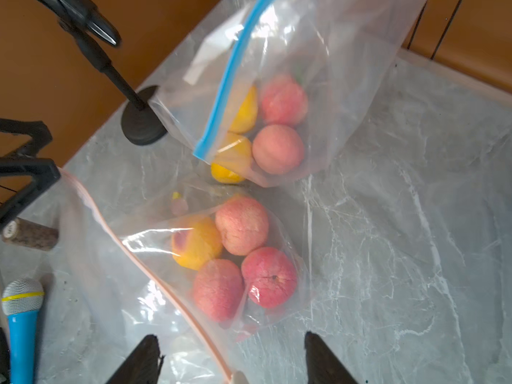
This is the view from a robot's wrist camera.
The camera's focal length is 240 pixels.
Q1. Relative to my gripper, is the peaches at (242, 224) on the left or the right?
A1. Confirmed: right.

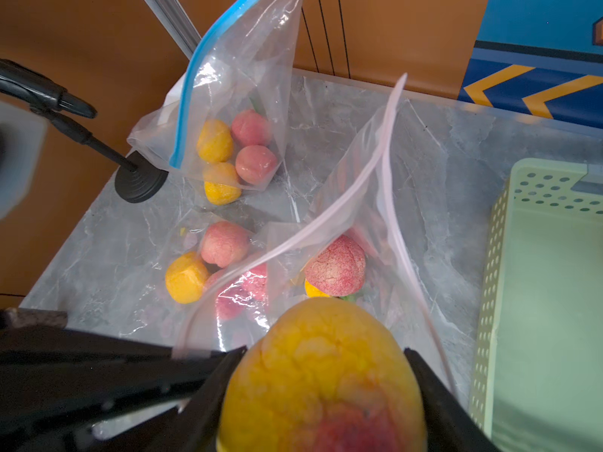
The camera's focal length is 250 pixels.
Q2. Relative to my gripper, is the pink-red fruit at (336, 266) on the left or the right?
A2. Confirmed: right.

